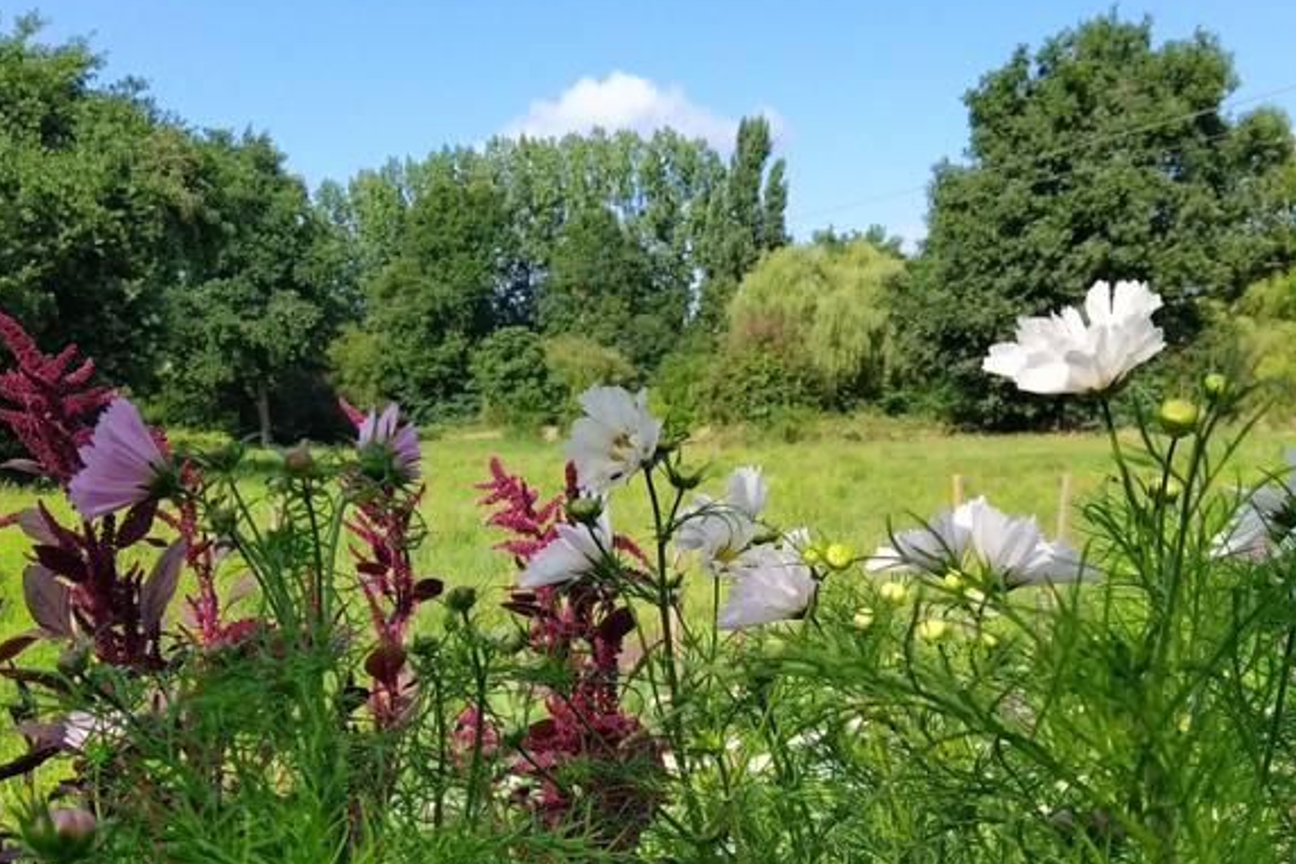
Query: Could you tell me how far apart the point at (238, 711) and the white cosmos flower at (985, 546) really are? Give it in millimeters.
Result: 339 millimeters
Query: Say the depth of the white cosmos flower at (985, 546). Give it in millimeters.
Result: 699 millimeters
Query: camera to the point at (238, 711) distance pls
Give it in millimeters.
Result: 687 millimeters
